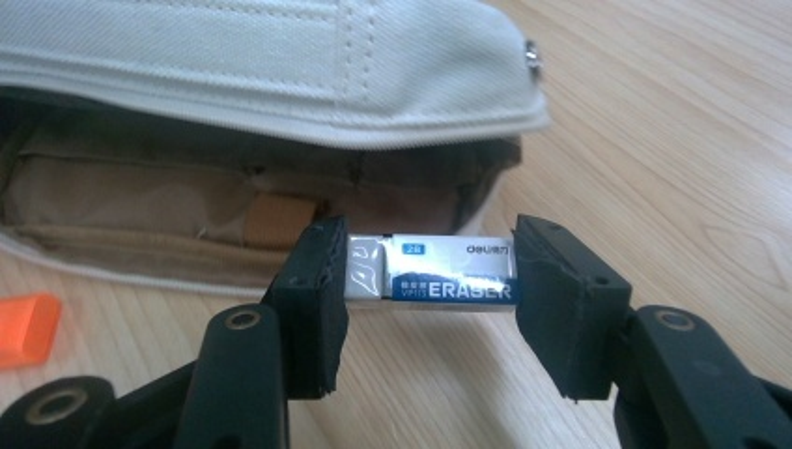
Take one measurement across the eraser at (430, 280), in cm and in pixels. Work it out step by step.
Real span ≈ 1.6 cm
Endpoints: (430, 310), (432, 237)
Apparent span = √((432 - 430)² + (310 - 237)²) = 73 px
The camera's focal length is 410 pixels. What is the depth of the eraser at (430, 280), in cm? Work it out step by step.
Depth = focal length × real span / apparent span = 410 × 1.6 / 73 = 9.0 cm
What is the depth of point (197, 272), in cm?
14.9
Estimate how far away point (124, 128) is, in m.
0.18
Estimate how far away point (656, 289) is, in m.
0.14
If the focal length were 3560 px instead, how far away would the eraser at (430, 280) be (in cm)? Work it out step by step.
Depth = focal length × real span / apparent span = 3560 × 1.6 / 73 = 78.0 cm
